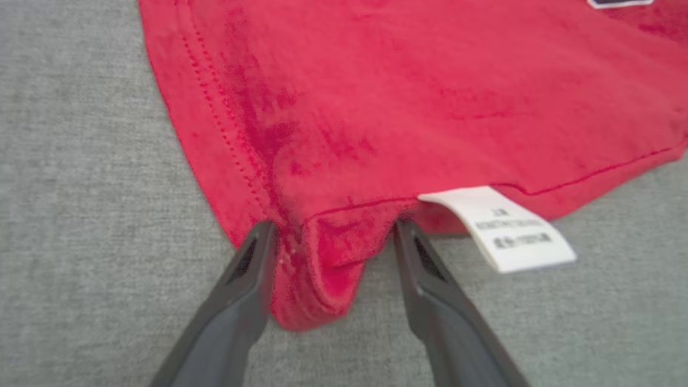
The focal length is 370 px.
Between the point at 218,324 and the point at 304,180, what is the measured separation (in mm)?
49

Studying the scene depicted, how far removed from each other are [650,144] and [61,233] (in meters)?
0.213

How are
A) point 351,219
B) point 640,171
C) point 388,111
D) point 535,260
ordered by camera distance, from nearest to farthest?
point 535,260
point 351,219
point 388,111
point 640,171

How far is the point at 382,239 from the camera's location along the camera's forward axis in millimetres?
106

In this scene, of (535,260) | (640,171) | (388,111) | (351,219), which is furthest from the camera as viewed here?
(640,171)

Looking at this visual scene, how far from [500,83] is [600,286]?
3.34 inches

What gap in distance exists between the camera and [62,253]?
0.091 m

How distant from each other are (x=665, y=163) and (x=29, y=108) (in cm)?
24.5

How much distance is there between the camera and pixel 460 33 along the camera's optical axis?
0.520ft

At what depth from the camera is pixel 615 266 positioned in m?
0.133

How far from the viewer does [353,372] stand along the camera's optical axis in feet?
0.325

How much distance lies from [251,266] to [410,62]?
101 mm

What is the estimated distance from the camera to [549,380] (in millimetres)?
111

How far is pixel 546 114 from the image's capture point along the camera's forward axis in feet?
0.483

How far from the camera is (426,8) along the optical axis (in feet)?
0.528

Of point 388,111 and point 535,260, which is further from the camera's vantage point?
point 388,111

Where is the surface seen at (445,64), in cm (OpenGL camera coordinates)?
(4.0, 5.1, -14.6)

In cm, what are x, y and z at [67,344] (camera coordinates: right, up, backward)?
(-6.6, -3.6, -8.4)

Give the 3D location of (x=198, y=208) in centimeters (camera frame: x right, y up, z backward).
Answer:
(-4.2, -0.4, -10.4)

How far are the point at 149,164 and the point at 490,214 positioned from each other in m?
0.095

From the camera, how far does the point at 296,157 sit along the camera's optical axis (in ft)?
0.361

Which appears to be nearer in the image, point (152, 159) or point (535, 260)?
point (535, 260)
